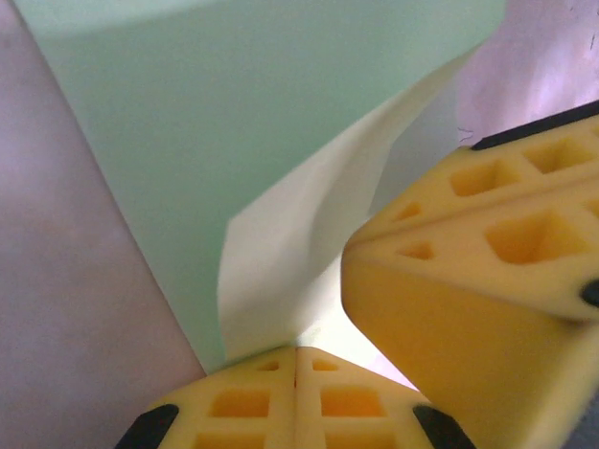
- farther item, the surface at <170, 158> vs the surface at <288, 272>: surface at <288, 272>
- measured depth of the sheet located at <231, 121> (centimetres): 6.9
- the surface at <254, 283> depth estimate (centimetres): 8.1
- the surface at <242, 115> camera distance (centimetres): 7.0
